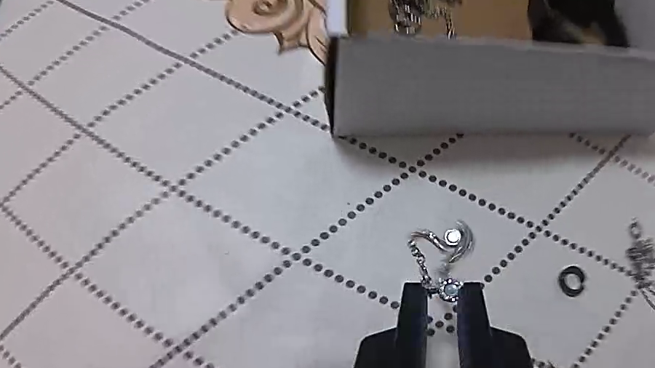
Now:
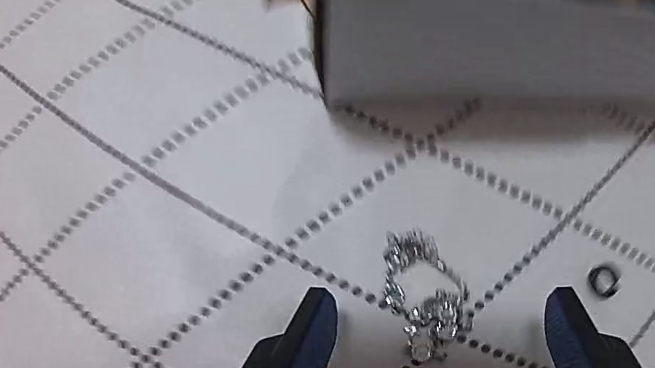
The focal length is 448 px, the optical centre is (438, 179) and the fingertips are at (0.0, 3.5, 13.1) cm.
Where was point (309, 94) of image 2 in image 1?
[319, 128]
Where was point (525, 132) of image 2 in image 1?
[501, 157]
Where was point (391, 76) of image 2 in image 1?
[387, 112]
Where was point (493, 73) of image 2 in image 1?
[472, 110]
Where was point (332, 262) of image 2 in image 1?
[340, 265]
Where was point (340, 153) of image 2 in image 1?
[345, 176]
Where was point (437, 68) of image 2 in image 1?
[424, 104]
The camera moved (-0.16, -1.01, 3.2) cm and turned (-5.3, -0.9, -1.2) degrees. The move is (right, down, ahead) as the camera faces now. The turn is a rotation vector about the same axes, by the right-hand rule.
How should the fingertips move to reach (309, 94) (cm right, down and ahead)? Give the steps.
Match in image 1: (319, 128)
Lens distortion: small
Corrected for the turn = (319, 128) rotated by (5.3, 0.9, 1.2) degrees = (326, 83)
Disparity in x = 326 - 309 = 17 px
Pixels from centre = 326 - 438 = -112 px
Depth = (focal length · move right - pixels from centre · move ahead) / disparity = (448 · (-0.16) - (-112) · 3.2) / 17 = (-71.68 - (-358.4)) / 17 = 286.72 / 17 = 16.9 cm
Right of the camera ≈ -5.0 cm
Down from the camera ≈ -3.3 cm
From the fingertips = (right, down, depth) - fingertips = (-5.0, -3.3, 16.9) - (0.0, 3.5, 13.1) = (-5.0, -6.8, 3.8) cm
Would the fingertips close on that exact spot? no
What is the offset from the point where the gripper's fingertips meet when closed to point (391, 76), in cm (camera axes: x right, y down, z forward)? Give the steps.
Match in image 1: (387, 112)
Lens distortion: small
Corrected for the turn = (387, 112) rotated by (5.3, 0.9, 1.2) degrees = (395, 68)
Disparity in y = 68 - 76 = -8 px, too small to triangulate
Depth ≈ 14.3 cm
Right of the camera = (x - centre x) · depth / focal length = (391 - 438) · 14.3 / 448 = -1.5 cm
Down from the camera = (y - centre y) · depth / focal length = (76 - 179) · 14.3 / 448 = -3.3 cm
From the fingertips = (right, down, depth) - fingertips = (-1.5, -3.3, 14.3) - (0.0, 3.5, 13.1) = (-1.5, -6.8, 1.2) cm
Would the fingertips close on that exact spot? no
